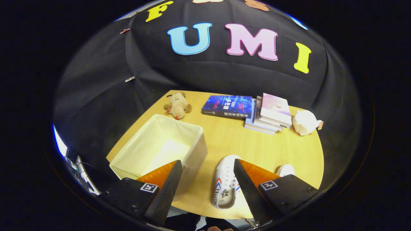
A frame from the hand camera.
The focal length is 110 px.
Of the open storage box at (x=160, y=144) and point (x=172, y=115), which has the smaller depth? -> That's the open storage box at (x=160, y=144).
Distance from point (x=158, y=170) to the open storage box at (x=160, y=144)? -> 0.342 metres
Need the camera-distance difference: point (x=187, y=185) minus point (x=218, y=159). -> Approximately -0.105 metres.
